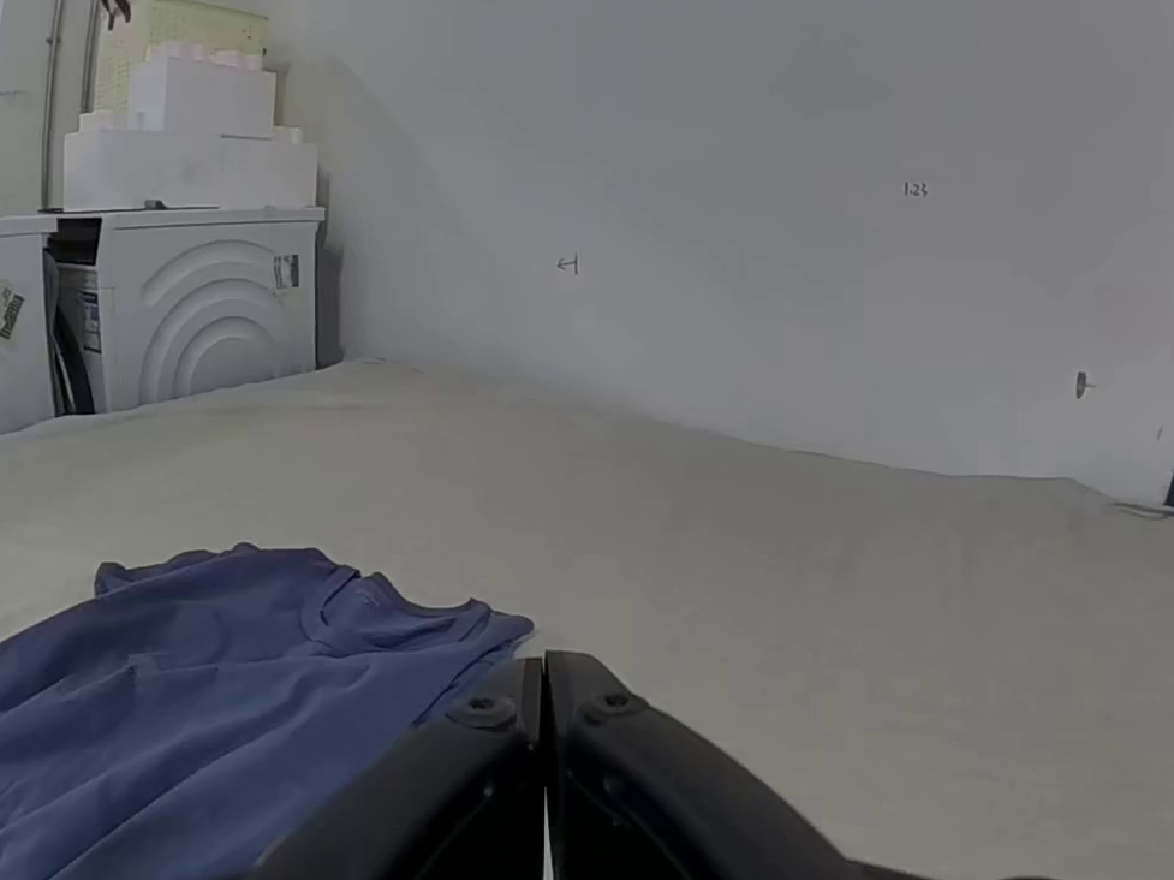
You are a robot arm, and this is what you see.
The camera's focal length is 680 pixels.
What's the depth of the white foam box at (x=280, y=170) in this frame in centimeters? 143.3 centimeters.
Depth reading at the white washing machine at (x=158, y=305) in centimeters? 114.5 centimeters.
